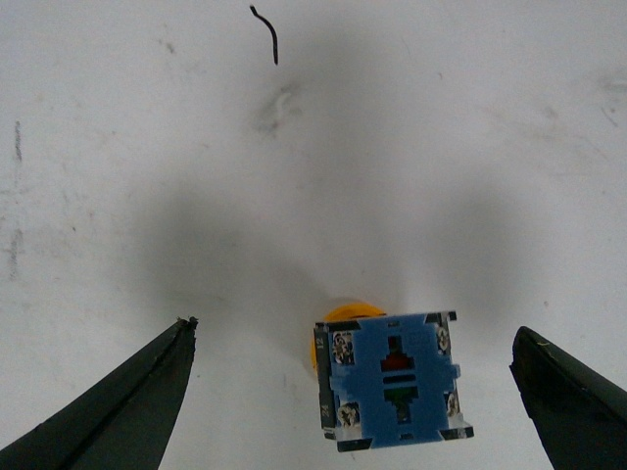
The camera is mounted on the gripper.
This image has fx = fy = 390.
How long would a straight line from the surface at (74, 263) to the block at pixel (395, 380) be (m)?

0.145 m.

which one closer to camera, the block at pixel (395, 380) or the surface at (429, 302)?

The block at pixel (395, 380).

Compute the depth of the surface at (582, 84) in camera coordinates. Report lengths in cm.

19.2 cm.

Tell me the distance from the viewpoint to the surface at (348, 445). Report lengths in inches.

3.6 in.

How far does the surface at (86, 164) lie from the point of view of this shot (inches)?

6.9 in.

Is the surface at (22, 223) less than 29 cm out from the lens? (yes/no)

Yes.

